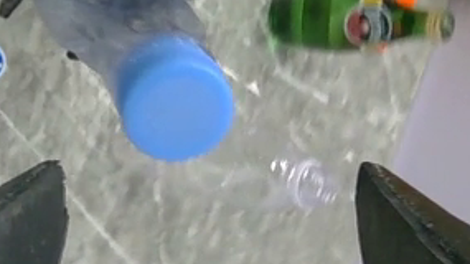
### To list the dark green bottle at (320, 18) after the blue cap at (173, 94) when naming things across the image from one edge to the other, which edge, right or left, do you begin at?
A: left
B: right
A: left

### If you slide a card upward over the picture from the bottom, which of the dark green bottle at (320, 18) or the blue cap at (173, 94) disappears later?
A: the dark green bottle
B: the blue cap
A: the dark green bottle

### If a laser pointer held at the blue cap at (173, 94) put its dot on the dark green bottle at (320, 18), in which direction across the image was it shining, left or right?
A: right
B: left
A: right

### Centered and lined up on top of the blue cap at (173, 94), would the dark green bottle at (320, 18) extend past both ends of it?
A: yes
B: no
A: yes

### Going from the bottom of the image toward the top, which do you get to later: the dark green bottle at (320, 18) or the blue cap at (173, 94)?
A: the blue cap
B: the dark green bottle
B: the dark green bottle

